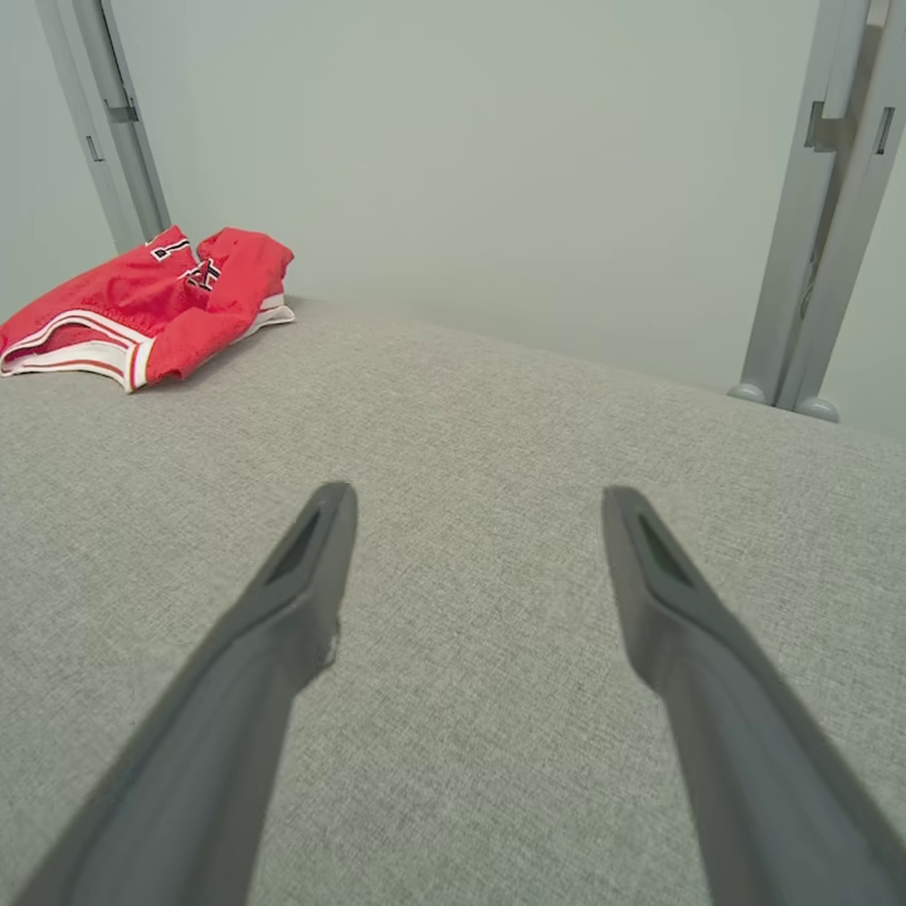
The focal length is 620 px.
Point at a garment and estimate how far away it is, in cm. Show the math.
Location: (136, 308)
Opposite edges: (43, 372), (286, 247)
Size in the image = √((286 − 43)² + (372 − 247)²) = 273 px
Real size ≈ 21.2 cm
Distance from the camera = focal length × real size ÷ size in the image = 620 × 21.2 ÷ 273 = 48.1 cm
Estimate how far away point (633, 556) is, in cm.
8.9
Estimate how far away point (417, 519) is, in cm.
28.2
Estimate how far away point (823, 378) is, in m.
0.613
